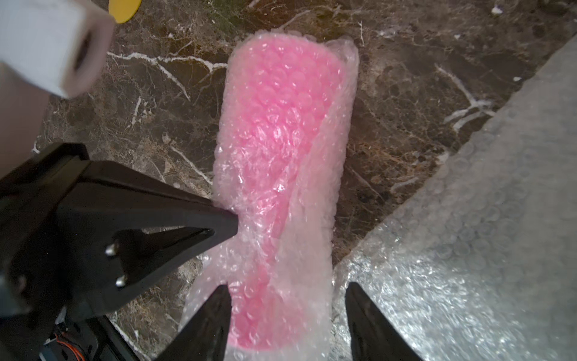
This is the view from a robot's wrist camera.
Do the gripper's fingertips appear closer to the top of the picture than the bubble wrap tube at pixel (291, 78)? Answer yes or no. No.
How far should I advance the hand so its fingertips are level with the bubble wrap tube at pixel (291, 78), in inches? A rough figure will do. 3 inches.
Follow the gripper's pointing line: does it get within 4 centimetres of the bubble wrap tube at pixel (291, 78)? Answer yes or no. No.
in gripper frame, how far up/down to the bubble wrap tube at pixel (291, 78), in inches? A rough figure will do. Up: 3 inches.
